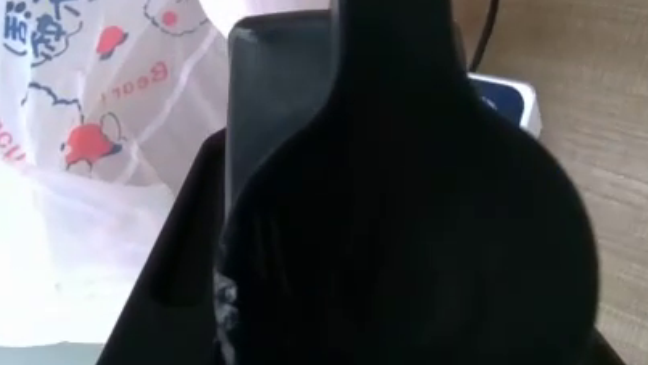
[request] I want the one farther from the camera, the spot at [164, 97] or the spot at [103, 259]. Reply in plain English.
[reply] The spot at [164, 97] is the more distant one.
[request] Tell me how far into the scene the spot at [44, 184] sits, measured from the camera. Reply in plain English.
[reply] Looks like 13.8 in.
[request] Where along the depth axis is the spot at [97, 258], counting from the camera? Reply in plain English.
[reply] Looks like 13.6 in.
[request] delta depth the spot at [206, 113] vs the spot at [634, 29]? Reply in plain English.
[reply] 3.9 in more distance.
[request] How far away from the viewer does the spot at [158, 73] sit? Reply in plain English.
[reply] About 17.4 in from the camera.
